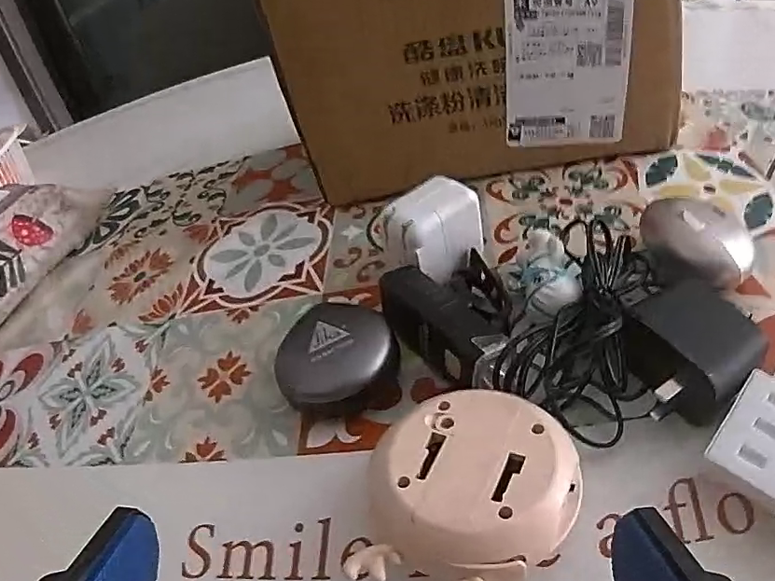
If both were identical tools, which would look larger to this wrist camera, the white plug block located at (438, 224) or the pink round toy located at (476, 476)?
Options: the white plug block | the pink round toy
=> the pink round toy
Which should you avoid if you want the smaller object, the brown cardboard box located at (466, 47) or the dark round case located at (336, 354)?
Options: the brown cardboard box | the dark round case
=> the brown cardboard box
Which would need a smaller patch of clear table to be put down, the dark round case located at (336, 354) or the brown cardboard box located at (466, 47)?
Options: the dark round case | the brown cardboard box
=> the dark round case
